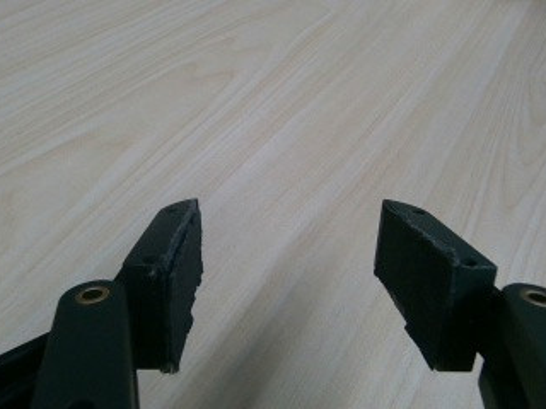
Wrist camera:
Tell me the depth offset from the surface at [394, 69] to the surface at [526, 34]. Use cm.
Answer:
5.5 cm
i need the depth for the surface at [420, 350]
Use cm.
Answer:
8.3 cm
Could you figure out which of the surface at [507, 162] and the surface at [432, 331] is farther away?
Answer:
the surface at [507, 162]
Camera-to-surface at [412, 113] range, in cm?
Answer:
22.5 cm
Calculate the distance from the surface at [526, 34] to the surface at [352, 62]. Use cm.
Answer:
16.8 cm
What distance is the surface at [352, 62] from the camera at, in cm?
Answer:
24.6 cm
